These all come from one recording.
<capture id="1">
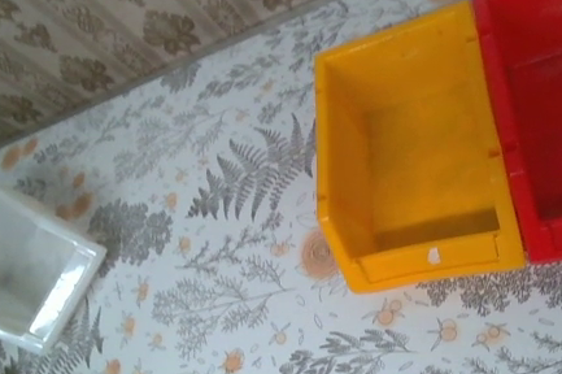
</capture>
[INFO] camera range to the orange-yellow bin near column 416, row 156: 0.41 meters.
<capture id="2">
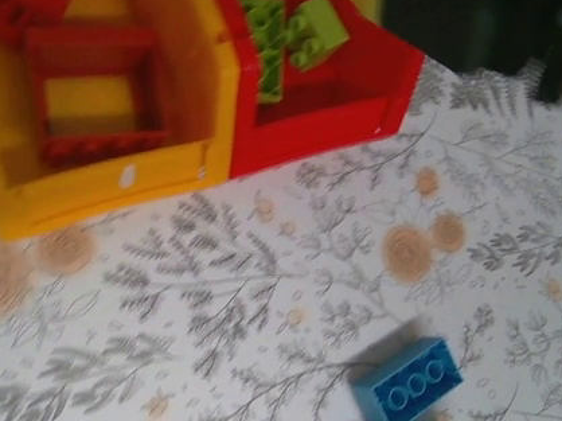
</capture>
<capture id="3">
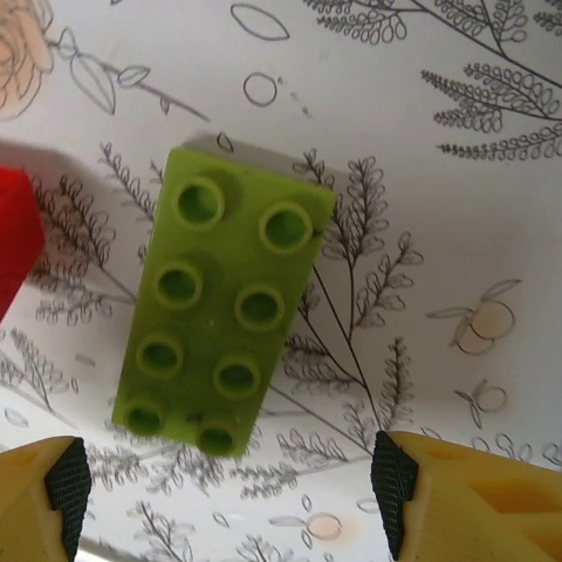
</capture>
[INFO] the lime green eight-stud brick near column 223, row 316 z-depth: 0.09 meters.
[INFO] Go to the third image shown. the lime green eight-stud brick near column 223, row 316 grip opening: 0.03 meters.
